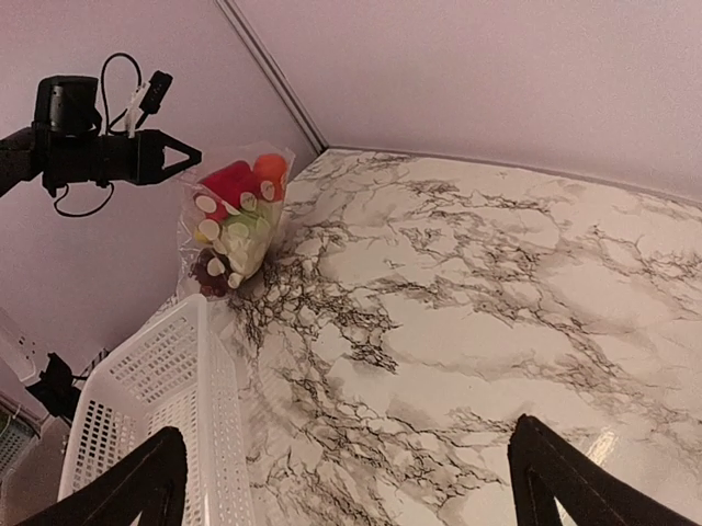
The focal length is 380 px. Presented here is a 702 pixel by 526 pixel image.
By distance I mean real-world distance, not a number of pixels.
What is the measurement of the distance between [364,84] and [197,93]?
0.381m

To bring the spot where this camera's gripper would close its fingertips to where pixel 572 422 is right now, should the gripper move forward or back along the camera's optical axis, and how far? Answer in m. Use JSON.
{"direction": "forward", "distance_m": 0.141}

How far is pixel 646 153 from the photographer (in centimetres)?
31.8

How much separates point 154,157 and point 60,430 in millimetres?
667

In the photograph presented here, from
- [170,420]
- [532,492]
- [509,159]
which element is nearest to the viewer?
[532,492]

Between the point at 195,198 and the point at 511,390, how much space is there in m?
0.458

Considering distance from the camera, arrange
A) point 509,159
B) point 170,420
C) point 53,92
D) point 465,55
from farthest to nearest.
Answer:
point 509,159, point 170,420, point 465,55, point 53,92

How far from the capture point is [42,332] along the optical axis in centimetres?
66.1

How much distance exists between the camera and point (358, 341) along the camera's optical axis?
0.411 metres

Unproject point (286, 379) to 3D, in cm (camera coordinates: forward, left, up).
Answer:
(42.2, 6.4, -14.0)

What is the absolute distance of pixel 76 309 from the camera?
2.306ft

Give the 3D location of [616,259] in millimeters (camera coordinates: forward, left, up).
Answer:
(304, -271, 1)

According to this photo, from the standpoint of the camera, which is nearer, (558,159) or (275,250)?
(558,159)

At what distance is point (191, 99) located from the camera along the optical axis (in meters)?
0.738

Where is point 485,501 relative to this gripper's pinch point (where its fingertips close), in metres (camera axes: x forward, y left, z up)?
(0.135, -0.106, -0.129)

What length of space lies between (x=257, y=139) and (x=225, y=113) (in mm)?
101

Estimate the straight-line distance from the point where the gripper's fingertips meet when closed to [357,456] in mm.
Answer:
252

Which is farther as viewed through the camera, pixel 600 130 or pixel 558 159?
pixel 558 159

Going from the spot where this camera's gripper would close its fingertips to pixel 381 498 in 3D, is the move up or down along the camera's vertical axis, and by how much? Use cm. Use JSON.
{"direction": "down", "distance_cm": 14.7}

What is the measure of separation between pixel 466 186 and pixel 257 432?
16.43 inches

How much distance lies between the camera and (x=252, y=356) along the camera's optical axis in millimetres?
481

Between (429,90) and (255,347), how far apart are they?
456mm

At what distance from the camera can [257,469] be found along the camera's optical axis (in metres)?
0.348

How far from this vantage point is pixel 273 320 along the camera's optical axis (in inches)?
20.23

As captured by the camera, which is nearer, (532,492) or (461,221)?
(532,492)

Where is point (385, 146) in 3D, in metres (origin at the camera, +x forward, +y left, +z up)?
(0.735, -0.088, 0.228)

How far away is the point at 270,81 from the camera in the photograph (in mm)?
823
